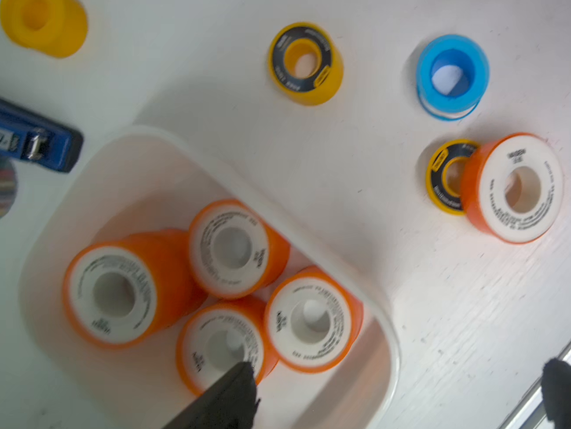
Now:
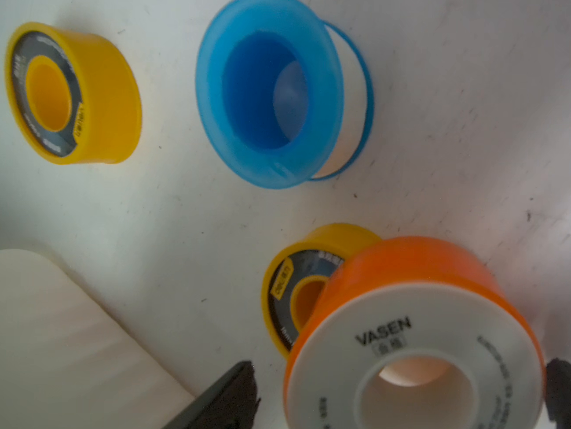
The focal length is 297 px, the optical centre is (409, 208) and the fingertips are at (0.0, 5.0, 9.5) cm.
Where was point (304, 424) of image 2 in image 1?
[482, 193]
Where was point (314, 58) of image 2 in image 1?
[478, 65]
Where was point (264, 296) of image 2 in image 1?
[429, 168]
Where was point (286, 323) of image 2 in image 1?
[438, 184]
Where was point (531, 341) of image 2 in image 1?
[559, 168]
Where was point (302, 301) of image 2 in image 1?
[451, 169]
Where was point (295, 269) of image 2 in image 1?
[449, 154]
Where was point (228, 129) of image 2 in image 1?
[430, 86]
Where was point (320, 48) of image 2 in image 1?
[482, 62]
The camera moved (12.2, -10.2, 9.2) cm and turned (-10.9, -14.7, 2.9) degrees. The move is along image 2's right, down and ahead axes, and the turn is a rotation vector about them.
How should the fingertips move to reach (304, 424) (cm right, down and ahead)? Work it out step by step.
In image 1: (482, 193)
Lens distortion: small
With the camera's turn undone = (482, 193) rotated by (10.9, 14.7, -2.9) degrees = (572, 124)
Parallax in y = 124 - 424 = -300 px
Pixels from centre = 124 - 208 = -84 px
Depth = (focal length × move down - pixels from centre × move ahead) / parallax = (297 × (-10.2) - (-84) × 9.2) / (-300) = (-3029.4 - (-772.8)) / (-300) = -2256.6 / (-300) = 7.5 cm
Right of the camera ≈ -2.7 cm
Down from the camera ≈ 5.1 cm
Offset = (right, down, depth) - fingertips = (-2.7, 5.1, 7.5) - (0.0, 5.0, 9.5) = (-2.7, 0.1, -2.0) cm
Would closing now pinch that exact spot? maybe
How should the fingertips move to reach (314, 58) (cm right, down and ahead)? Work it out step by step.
In image 1: (478, 65)
Lens distortion: small
With the camera's turn undone = (478, 65) rotated by (10.9, 14.7, -2.9) degrees = (570, -40)
Parallax in x = 570 - 314 = 256 px
Pixels from centre = 570 - 409 = 161 px
Depth = (focal length × move right - pixels from centre × move ahead) / parallax = (297 × 12.2 - 161 × 9.2) / 256 = (3623.4 - 1481.2) / 256 = 2142.2 / 256 = 8.4 cm
Right of the camera ≈ -2.7 cm
Down from the camera ≈ -4.0 cm
Offset = (right, down, depth) - fingertips = (-2.7, -4.0, 8.4) - (0.0, 5.0, 9.5) = (-2.7, -9.0, -1.1) cm
Would closing now pinch that exact spot? no
